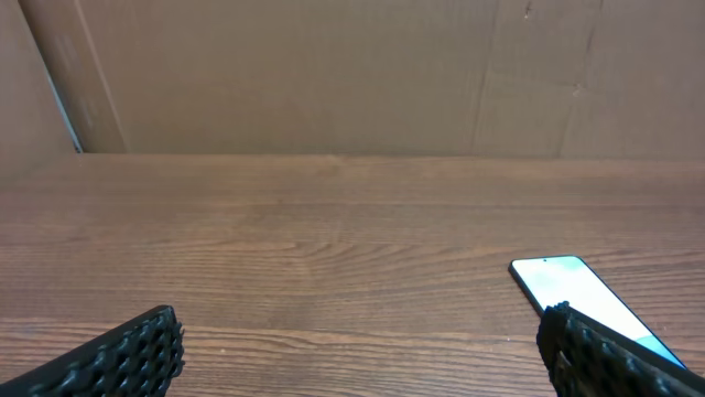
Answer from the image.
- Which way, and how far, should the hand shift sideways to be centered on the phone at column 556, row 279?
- 19.2 centimeters right
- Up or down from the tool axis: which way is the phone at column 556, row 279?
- Down
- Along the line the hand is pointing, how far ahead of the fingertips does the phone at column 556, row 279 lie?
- About 19.7 centimeters
